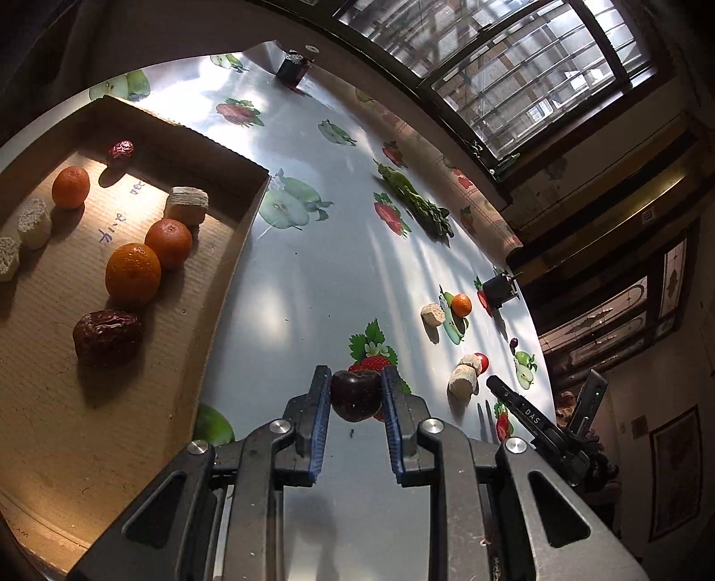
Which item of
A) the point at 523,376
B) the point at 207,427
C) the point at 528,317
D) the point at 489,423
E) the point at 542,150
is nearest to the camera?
the point at 207,427

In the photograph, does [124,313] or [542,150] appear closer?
[124,313]

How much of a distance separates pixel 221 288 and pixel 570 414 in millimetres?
4007

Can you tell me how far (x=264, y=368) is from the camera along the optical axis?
0.17 m

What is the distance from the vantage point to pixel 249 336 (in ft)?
0.57

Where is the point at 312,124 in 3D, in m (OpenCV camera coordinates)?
(-0.073, -0.290, 0.381)

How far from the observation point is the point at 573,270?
3.793 feet

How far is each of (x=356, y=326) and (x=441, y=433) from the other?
17.4 centimetres

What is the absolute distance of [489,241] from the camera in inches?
28.05

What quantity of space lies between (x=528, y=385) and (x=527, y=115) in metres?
1.38

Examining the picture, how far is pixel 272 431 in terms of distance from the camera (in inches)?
2.99

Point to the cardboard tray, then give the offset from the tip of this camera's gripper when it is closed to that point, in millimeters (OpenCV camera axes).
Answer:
(215, 268), offset (-100, -58, 45)

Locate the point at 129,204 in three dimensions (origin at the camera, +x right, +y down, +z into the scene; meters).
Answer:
(-0.166, -0.070, 0.140)

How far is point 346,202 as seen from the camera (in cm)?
32.8

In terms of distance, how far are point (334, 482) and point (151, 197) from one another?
248 mm

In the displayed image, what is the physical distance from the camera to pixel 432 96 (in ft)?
3.28

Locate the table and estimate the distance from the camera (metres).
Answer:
(313,277), 0.236 metres

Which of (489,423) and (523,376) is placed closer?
(489,423)

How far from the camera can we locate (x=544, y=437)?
0.20 meters
